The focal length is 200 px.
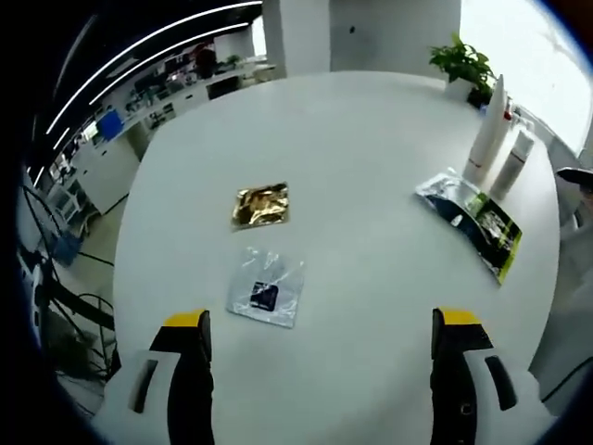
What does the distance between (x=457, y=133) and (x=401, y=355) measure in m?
0.491

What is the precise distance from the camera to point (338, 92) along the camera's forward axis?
0.508m

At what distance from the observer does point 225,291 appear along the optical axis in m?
0.157

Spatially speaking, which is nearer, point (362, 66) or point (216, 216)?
point (216, 216)

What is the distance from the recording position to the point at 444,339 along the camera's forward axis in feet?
0.219

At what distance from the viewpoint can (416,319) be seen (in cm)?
13.3

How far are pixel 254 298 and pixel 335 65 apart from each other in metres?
3.660

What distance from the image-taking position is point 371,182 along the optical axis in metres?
0.231

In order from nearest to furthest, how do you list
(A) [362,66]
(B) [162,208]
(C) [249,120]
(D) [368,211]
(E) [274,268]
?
1. (E) [274,268]
2. (D) [368,211]
3. (B) [162,208]
4. (C) [249,120]
5. (A) [362,66]

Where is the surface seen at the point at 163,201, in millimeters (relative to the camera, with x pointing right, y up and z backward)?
(-242, 43, -240)

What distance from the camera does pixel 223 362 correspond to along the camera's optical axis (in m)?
0.118

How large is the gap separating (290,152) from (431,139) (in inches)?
10.78

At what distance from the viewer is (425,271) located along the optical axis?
0.158 m

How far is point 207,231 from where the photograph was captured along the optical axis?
0.199 m

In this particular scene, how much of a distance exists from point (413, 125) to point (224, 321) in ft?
1.527

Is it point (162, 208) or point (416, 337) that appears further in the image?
point (162, 208)

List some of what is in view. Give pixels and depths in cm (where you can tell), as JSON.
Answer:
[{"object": "round white table", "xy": [351, 139], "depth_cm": 29.8}, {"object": "potted plant", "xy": [462, 66]}, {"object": "clear sachet", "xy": [268, 295]}, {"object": "green sachet", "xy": [474, 225], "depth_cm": 17.7}, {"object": "gold sachet", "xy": [260, 204], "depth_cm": 21.8}]

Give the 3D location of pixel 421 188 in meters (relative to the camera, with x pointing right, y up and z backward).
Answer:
(0.132, 0.050, -0.218)
